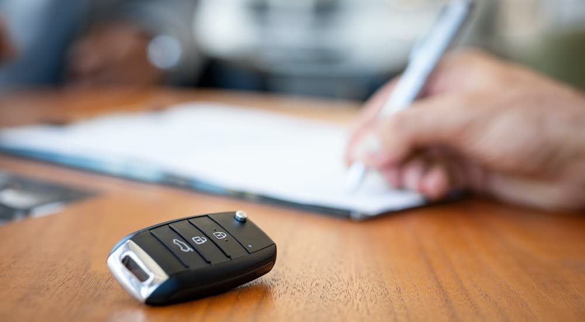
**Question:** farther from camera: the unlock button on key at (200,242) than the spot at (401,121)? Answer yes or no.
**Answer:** no

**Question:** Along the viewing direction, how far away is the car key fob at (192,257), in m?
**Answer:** 0.310

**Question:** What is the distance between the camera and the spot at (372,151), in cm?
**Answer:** 48.1

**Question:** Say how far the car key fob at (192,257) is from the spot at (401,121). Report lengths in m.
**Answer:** 0.203

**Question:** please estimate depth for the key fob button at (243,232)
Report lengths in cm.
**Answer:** 33.8

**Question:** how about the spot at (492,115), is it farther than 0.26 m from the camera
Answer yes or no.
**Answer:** yes

